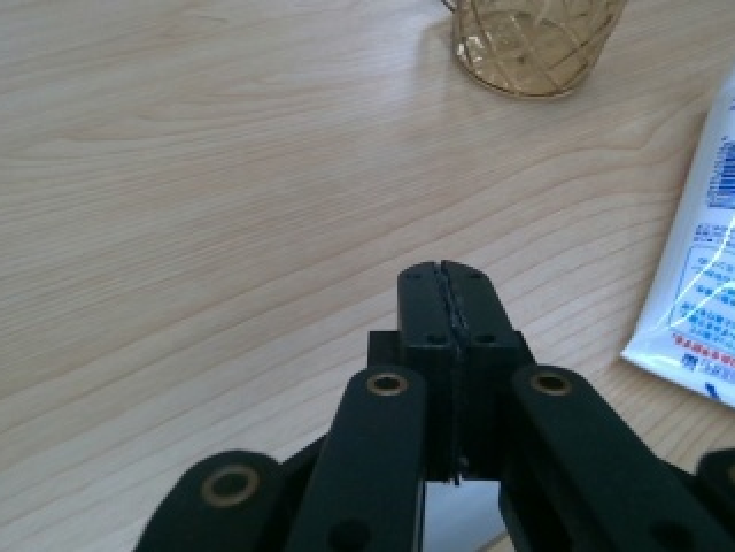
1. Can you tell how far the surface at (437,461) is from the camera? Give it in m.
approximately 0.081 metres
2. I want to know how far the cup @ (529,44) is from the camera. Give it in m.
approximately 0.208 metres
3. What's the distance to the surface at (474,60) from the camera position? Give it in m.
approximately 0.229 metres
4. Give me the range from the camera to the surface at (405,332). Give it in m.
approximately 0.083 metres
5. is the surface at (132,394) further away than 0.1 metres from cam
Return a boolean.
true
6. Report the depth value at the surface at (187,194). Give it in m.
approximately 0.200 metres
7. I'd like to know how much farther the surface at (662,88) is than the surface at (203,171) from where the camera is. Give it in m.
approximately 0.034 metres
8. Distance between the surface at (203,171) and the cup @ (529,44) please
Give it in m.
approximately 0.146 metres
